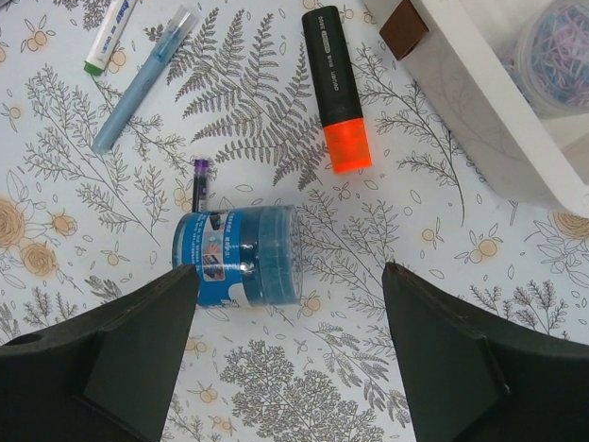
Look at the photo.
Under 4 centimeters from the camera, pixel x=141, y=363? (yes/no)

No

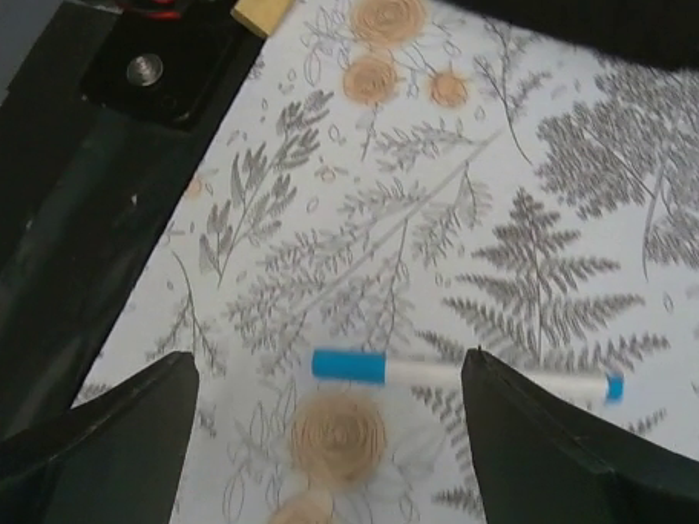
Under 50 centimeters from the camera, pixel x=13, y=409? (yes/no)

Yes

